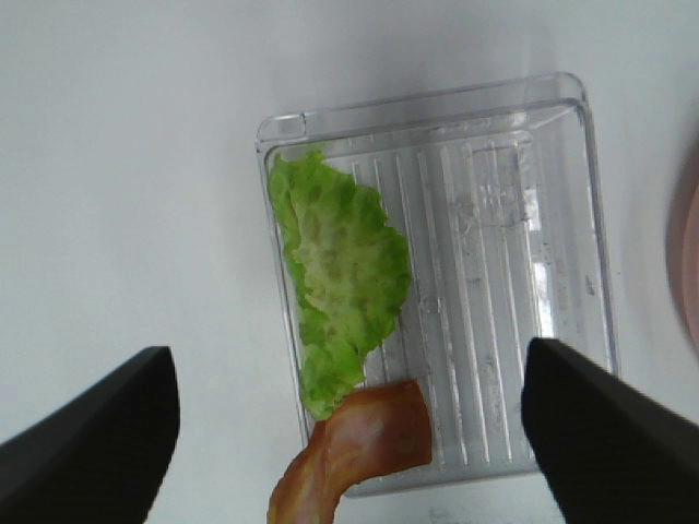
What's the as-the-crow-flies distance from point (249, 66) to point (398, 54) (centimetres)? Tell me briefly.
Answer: Between point (249, 66) and point (398, 54), the distance is 7 centimetres.
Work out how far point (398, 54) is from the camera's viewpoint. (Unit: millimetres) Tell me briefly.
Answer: The camera is separated from point (398, 54) by 261 millimetres.
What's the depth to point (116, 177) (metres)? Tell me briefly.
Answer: The camera sees point (116, 177) at a depth of 0.26 metres.
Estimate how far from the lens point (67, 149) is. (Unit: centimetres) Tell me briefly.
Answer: Measured from the camera, point (67, 149) is 26 centimetres away.
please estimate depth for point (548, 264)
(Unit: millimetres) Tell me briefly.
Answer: Measured from the camera, point (548, 264) is 266 millimetres away.
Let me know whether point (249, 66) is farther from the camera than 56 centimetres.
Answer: No.
